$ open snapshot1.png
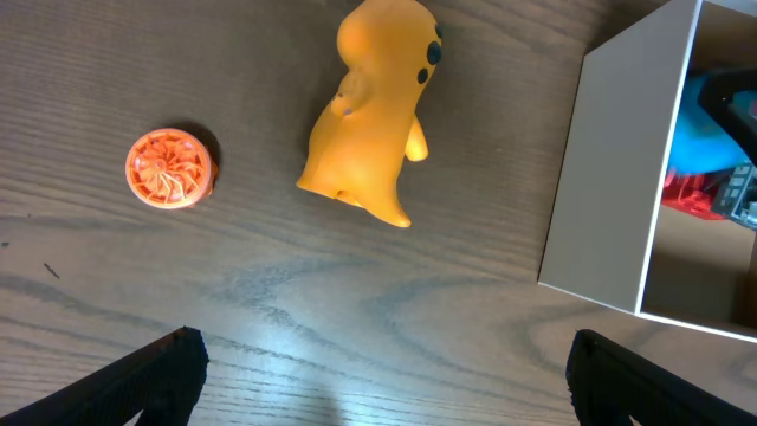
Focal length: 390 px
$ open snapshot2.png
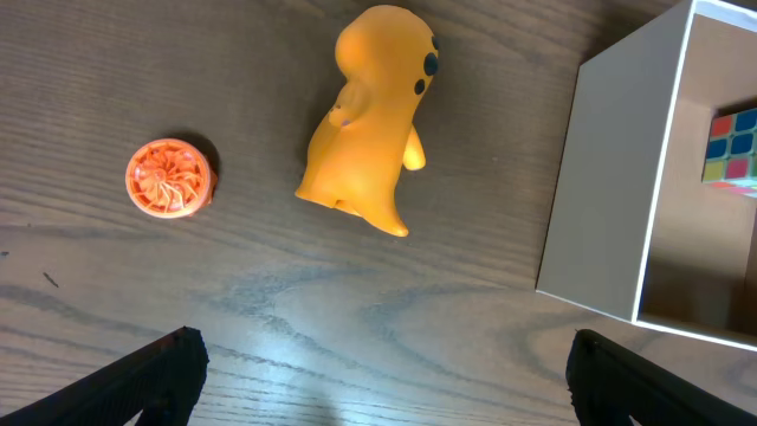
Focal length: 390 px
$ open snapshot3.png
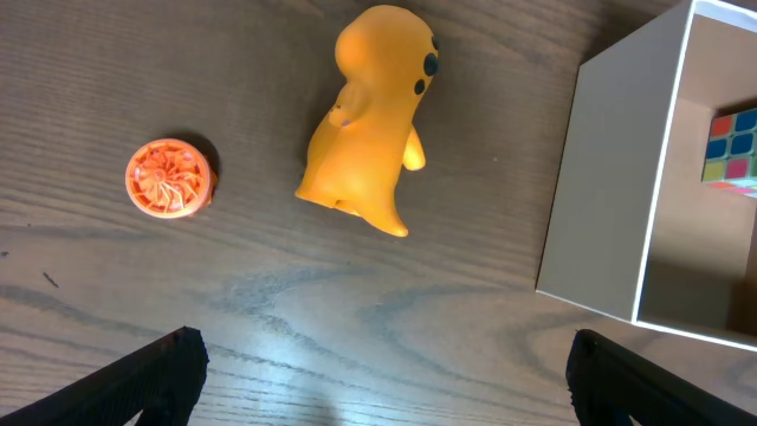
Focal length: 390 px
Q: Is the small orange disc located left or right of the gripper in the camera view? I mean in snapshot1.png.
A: left
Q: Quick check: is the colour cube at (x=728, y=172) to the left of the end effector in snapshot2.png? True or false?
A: False.
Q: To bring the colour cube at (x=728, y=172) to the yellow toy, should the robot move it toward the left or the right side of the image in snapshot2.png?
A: left
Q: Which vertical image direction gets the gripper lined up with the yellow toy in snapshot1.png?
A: up
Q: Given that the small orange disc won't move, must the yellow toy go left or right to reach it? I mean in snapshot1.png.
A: left
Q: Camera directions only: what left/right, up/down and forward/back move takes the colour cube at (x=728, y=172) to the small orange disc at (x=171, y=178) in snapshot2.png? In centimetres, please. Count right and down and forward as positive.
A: (-40.6, 0.9, -5.0)
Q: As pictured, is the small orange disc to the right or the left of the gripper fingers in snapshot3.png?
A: left
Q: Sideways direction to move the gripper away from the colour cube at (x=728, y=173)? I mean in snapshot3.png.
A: left
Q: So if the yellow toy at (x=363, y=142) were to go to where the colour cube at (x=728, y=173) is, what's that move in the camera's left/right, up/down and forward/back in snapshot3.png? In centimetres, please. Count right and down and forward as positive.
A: (28.1, 0.9, 7.5)
